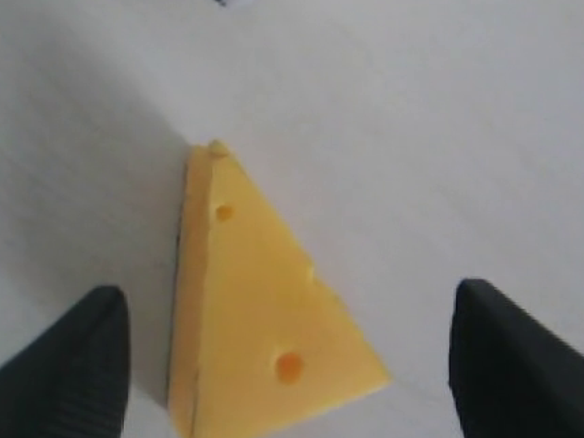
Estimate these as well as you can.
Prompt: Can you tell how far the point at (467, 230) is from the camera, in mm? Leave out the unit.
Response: 210

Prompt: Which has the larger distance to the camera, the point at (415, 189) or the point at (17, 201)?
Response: point at (415, 189)

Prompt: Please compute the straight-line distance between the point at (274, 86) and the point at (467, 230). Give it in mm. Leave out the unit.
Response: 75

